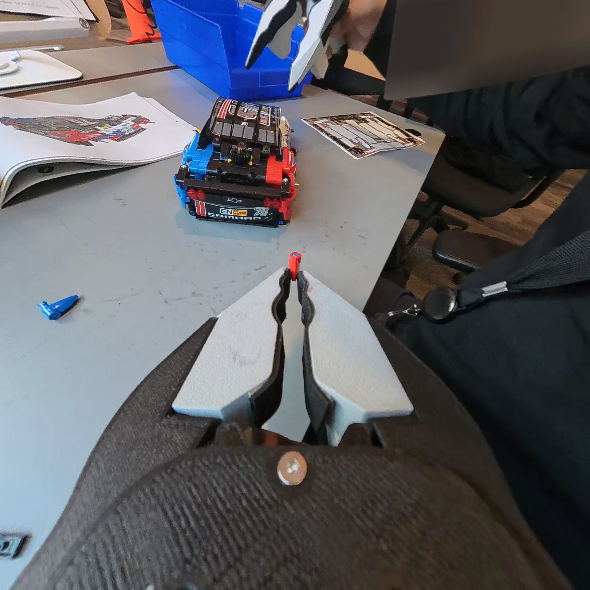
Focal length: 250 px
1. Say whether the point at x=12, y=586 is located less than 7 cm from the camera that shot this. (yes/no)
No
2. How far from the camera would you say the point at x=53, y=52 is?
48.7 cm
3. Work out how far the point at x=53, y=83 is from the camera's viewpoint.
41.0 cm
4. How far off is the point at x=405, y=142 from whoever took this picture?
48.1 cm
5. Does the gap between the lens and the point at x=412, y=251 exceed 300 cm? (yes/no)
No
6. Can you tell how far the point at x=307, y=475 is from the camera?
4.9 cm
